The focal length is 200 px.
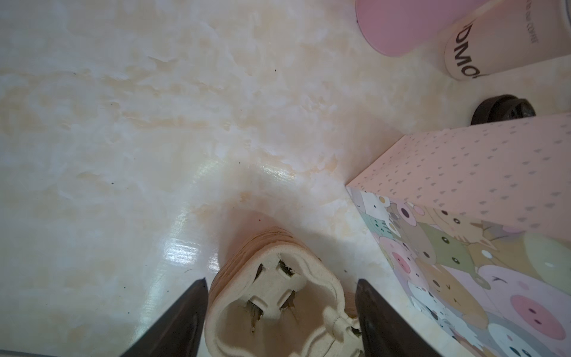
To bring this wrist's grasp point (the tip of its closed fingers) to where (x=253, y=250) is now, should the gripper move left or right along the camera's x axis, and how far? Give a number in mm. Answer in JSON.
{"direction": "left", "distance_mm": 23}

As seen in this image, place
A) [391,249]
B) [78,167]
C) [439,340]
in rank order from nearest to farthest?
[78,167] → [391,249] → [439,340]

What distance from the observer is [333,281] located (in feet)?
0.570

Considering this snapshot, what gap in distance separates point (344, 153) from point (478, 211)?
0.149 metres

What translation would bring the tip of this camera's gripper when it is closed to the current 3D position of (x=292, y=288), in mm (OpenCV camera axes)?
(13, 59, 112)

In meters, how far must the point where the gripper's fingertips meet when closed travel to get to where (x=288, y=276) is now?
0.117

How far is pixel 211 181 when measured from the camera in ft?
0.736

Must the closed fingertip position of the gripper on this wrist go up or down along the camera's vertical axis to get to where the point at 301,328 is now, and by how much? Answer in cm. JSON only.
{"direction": "down", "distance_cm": 8.4}

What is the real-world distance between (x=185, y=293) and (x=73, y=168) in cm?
20.8

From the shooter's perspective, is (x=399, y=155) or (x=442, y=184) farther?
(x=399, y=155)

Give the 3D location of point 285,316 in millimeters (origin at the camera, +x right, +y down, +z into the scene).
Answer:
(4, 134, 202)

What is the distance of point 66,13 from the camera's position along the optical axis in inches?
7.38

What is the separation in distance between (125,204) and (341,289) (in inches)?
8.97

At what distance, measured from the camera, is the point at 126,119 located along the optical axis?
0.667 ft

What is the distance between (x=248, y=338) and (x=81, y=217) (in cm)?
19.7

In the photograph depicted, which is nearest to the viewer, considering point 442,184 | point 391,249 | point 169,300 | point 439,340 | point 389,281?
point 442,184

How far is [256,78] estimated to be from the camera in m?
0.227

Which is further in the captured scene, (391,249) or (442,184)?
(391,249)

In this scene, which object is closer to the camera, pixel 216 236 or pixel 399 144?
pixel 216 236

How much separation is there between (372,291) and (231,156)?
18.5 centimetres

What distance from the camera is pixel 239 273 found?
160 millimetres

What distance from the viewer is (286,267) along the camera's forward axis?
0.662 ft

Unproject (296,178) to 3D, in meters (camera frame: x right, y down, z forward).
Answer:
(0.020, 0.005, 0.245)

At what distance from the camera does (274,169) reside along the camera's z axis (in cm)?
23.9

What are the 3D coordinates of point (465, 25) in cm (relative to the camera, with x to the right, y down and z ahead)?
(24.0, -18.0, 25.8)

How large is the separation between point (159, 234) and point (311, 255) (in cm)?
16.5

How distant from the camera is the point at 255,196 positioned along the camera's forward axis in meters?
0.236
